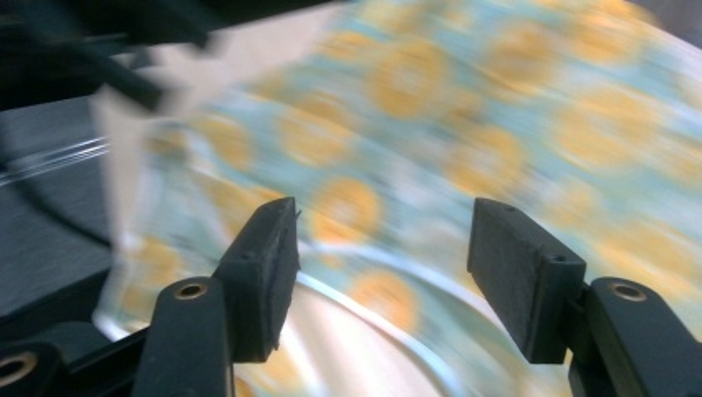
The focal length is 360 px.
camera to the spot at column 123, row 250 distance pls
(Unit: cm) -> 24.2 centimeters
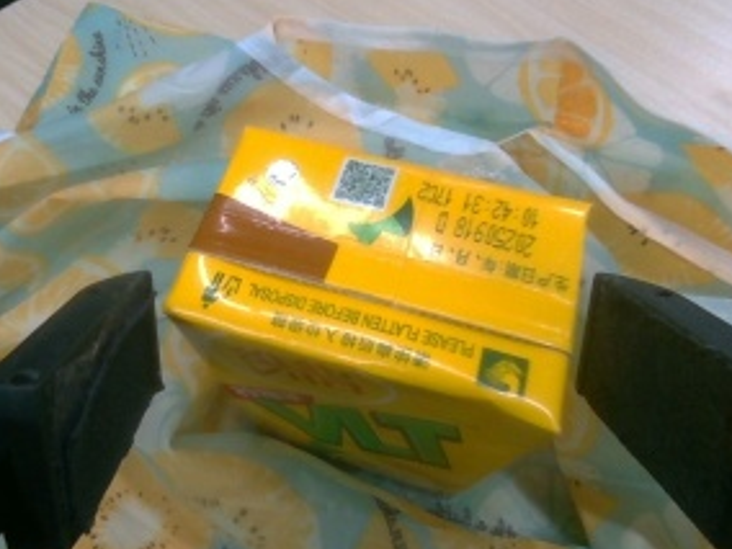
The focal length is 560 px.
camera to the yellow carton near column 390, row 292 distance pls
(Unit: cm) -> 9.0 centimeters
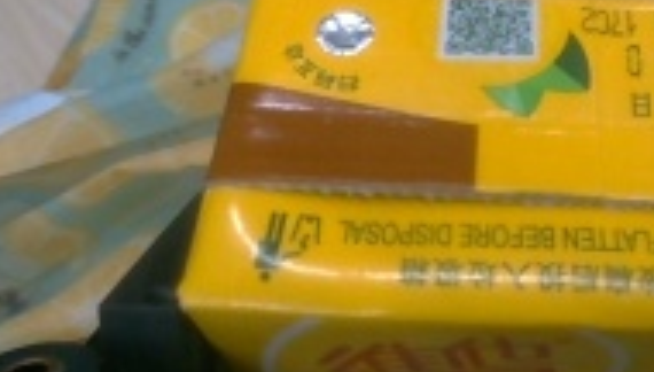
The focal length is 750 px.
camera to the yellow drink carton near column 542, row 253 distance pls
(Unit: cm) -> 6.5 centimeters
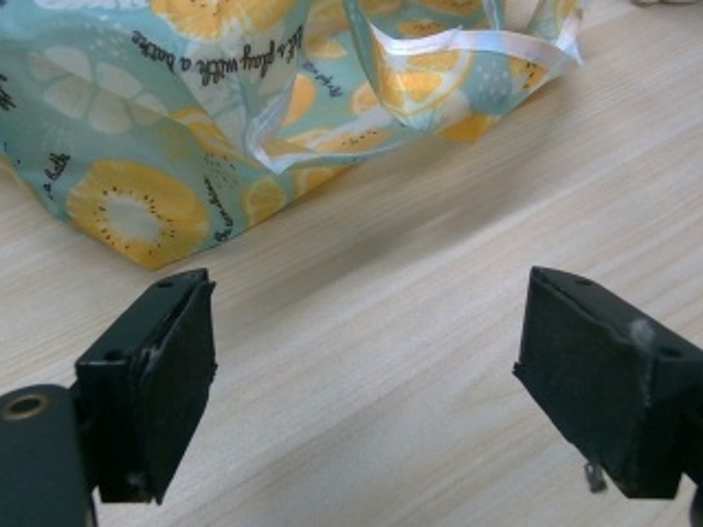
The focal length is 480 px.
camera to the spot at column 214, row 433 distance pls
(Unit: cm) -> 13.8 centimeters
